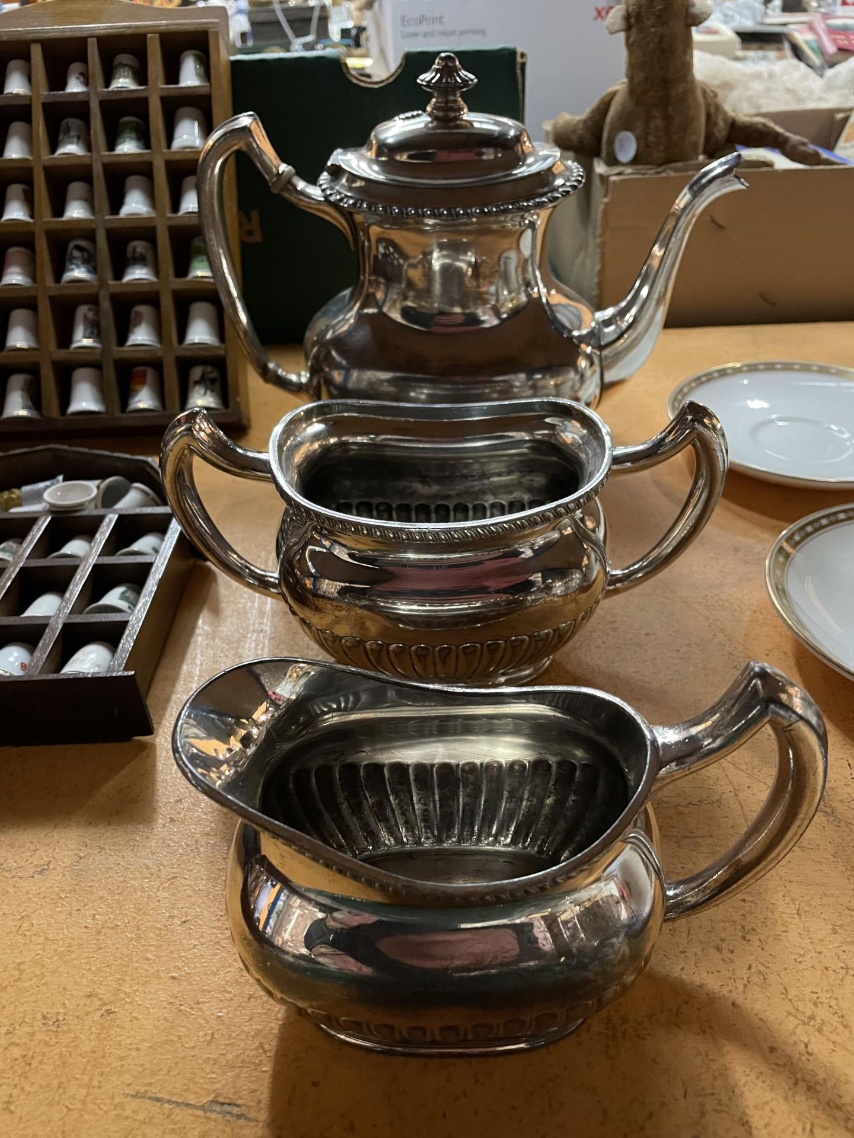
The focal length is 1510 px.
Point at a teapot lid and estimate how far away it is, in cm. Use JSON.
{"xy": [449, 160], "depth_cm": 72.6}
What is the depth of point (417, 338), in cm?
74.6
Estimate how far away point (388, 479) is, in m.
0.694
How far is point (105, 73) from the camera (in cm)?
90.6
